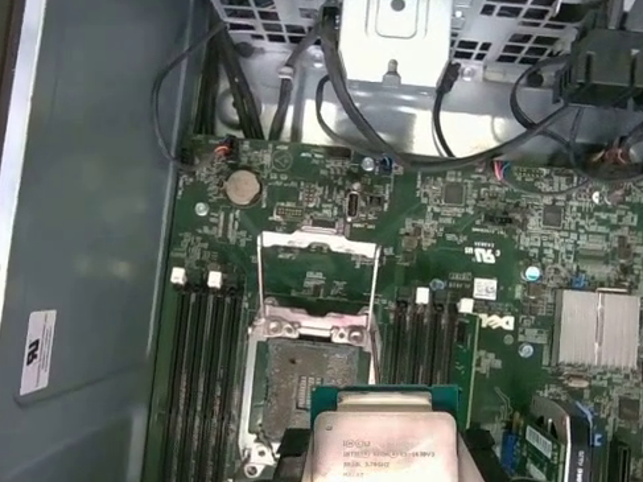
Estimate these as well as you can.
The segment joining the cover located at 318,238 and point 429,168 has a length of 7.5 centimeters.
Measured from the camera, point 531,425 is 25.6 centimeters away.
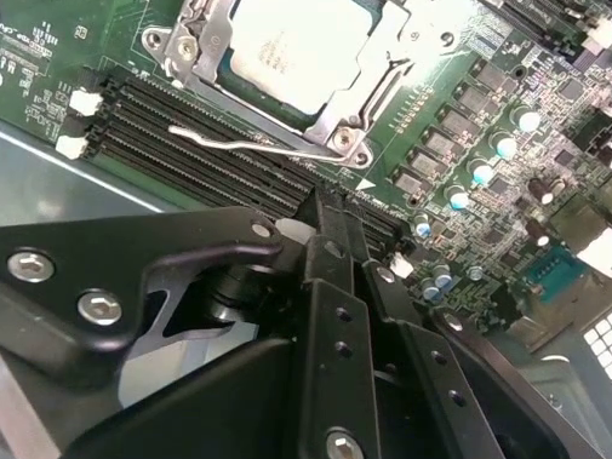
The segment joining point 201,267 and point 154,237 has a length of 1.1 centimeters.
Measured from the camera, the locking lever located at 262,145 is 20.1 centimeters away.
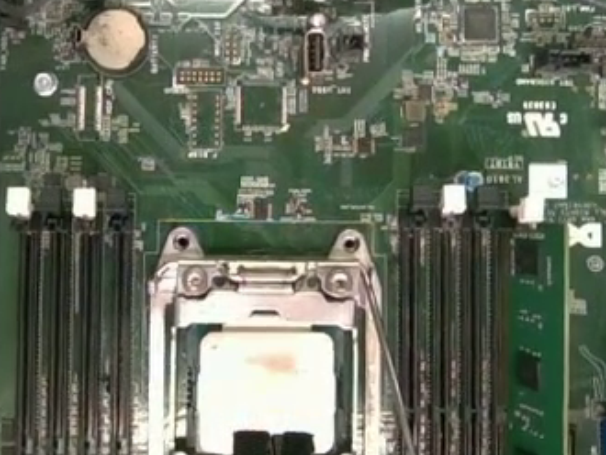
The segment joining the cpu cover located at 179,358 and the green card located at 549,378 has a length of 11.3 centimeters.
Measured from the camera, the cpu cover located at 179,358 is 23.6 centimeters away.
